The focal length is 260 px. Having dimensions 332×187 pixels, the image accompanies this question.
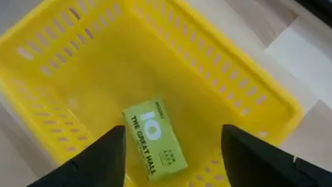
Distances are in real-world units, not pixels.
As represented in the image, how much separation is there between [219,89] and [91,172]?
138 mm

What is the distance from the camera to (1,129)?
0.196m

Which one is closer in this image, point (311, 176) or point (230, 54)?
point (311, 176)

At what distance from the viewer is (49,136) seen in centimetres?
14.2

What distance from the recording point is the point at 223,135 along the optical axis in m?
0.109

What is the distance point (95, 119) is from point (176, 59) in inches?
2.97

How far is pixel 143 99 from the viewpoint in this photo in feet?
0.656

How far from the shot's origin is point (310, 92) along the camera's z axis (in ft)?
0.664

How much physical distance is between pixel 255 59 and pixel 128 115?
0.108m

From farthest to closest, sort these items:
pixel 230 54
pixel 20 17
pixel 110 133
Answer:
pixel 20 17, pixel 230 54, pixel 110 133

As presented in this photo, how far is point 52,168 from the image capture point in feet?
0.619

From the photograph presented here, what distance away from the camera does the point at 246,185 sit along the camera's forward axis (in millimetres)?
87

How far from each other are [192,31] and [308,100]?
105 millimetres

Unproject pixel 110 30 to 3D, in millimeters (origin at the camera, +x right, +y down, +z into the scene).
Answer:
(-44, -50, 209)

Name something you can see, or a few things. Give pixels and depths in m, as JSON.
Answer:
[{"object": "green stapler box", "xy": [156, 150], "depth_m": 0.174}]

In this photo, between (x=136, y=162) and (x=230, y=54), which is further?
(x=136, y=162)

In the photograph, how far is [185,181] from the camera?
18.3 cm

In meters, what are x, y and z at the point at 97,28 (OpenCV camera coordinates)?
(-0.053, -0.049, 0.200)
